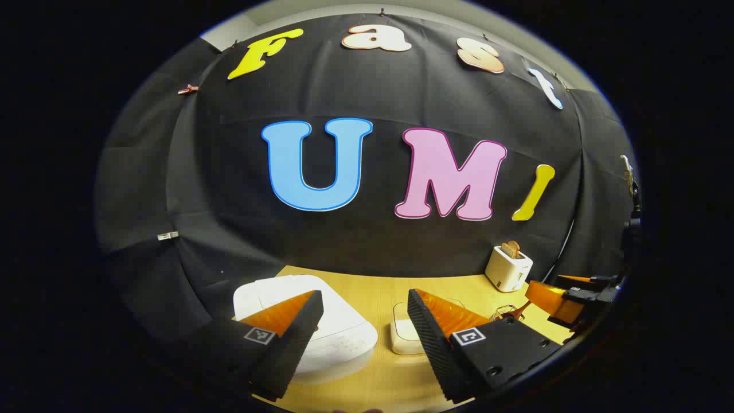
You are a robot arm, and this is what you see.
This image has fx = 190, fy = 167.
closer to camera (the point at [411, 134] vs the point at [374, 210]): The point at [411, 134].
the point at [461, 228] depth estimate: 0.57 m.
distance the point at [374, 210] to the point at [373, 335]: 0.39 m.
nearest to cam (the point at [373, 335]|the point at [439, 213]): The point at [373, 335].
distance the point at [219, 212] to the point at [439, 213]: 0.82 m.
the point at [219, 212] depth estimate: 0.56 m.
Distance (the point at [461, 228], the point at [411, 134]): 0.39 m.
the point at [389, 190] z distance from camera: 0.52 m.
